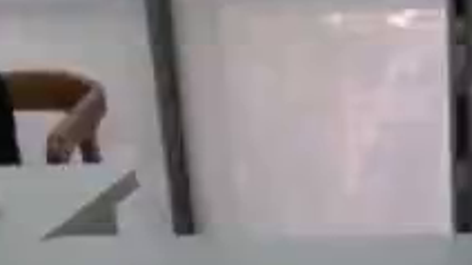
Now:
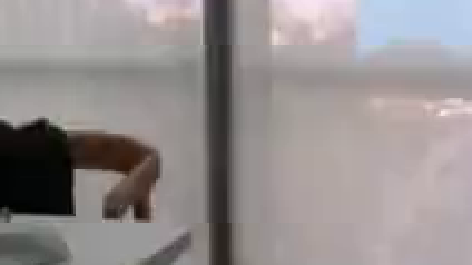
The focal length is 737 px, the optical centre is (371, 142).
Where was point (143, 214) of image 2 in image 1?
[91, 154]
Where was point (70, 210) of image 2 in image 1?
[11, 155]
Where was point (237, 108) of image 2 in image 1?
[182, 33]
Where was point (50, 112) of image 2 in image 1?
out of view
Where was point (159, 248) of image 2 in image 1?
[98, 194]
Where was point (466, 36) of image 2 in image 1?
out of view
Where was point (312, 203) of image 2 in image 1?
[271, 127]
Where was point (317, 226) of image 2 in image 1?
[277, 150]
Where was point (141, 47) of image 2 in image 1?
out of view
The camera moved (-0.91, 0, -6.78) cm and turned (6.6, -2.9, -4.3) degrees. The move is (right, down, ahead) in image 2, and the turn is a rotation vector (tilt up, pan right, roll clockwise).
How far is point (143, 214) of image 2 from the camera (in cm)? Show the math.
In image 1: (91, 154)
Lens distortion: small
Without the rotation = (91, 154) rotated by (-6.6, 2.9, 4.3) degrees = (128, 219)
Shift in x = 128 - 143 = -15 px
Pixels from centre = 128 - 371 = -243 px
Depth = (focal length * move right - pixels from centre * move ahead) / shift = (737 * (-0.91) - (-243) * (-6.78)) / (-15) = (-670.67 - 1647.54) / (-15) = -2318.21 / (-15) = 154.5 cm
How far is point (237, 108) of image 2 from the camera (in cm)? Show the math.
In image 1: (182, 33)
Lens distortion: small
Without the rotation = (182, 33) rotated by (-6.6, 2.9, 4.3) degrees = (228, 107)
Shift in x = 228 - 237 = -9 px, too small to triangulate
Estimated depth ~ 188.3 cm
